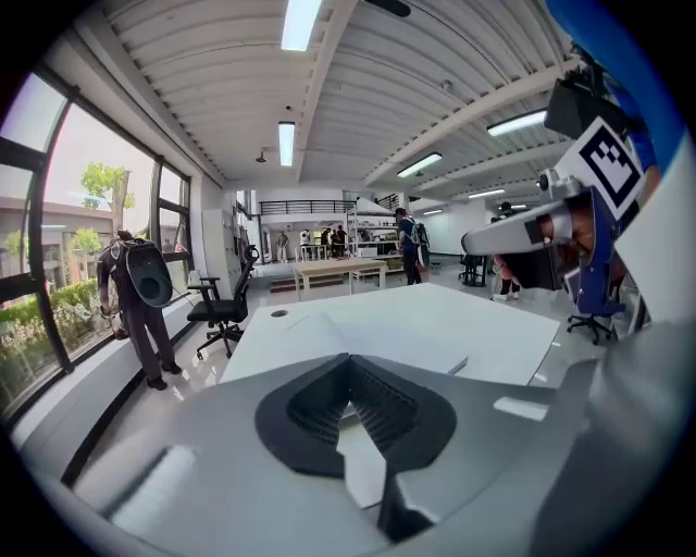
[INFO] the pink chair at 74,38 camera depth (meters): not in frame
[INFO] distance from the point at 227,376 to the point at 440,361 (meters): 0.364
